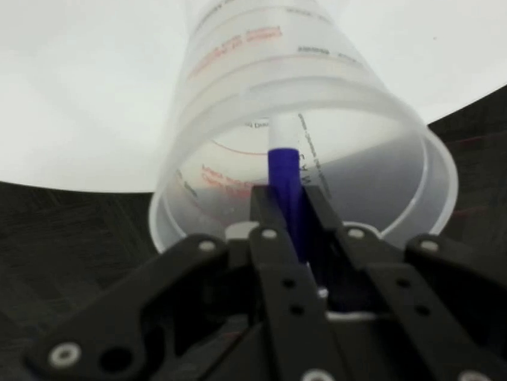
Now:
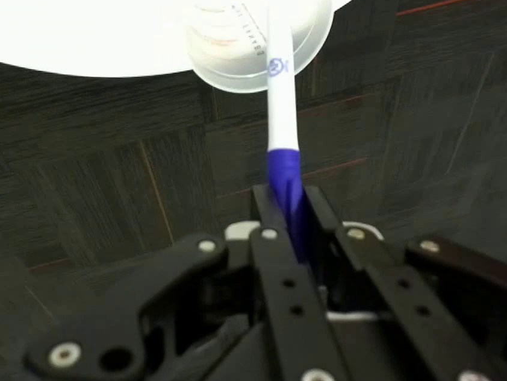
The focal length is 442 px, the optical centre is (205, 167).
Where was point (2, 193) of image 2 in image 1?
[80, 222]
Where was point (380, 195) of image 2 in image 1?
[502, 248]
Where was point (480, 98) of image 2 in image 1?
out of view
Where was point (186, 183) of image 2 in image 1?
hidden
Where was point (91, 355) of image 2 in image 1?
on the gripper
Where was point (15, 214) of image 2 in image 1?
[93, 243]
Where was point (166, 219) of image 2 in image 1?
hidden
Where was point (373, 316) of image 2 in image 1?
on the gripper
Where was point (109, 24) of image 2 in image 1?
[114, 137]
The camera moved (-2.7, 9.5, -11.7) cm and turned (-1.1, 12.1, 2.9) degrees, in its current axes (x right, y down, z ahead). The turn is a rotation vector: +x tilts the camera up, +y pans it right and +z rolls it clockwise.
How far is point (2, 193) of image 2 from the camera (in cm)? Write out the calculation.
In image 1: (80, 222)
Lens distortion: small
Corrected for the turn = (80, 222) rotated by (1.1, -12.1, -2.9) degrees = (-25, 227)
Shift in y = 227 − 193 = 34 px
Pixels from centre = 227 − 167 = 60 px
Depth = (focal length × move down − pixels from centre × move ahead) / shift = (442 × 9.5 − 60 × (-11.7)) / 34 = (4199 − (-702)) / 34 = 4901 / 34 = 144.1 cm
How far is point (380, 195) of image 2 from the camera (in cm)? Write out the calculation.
In image 1: (502, 248)
Lens distortion: small
Corrected for the turn = (502, 248) rotated by (1.1, -12.1, -2.9) degrees = (384, 220)
Shift in y = 220 − 195 = 25 px
Pixels from centre = 220 − 167 = 53 px
Depth = (focal length × move down − pixels from centre × move ahead) / shift = (442 × 9.5 − 53 × (-11.7)) / 25 = (4199 − (-620.1)) / 25 = 4819.1 / 25 = 192.8 cm
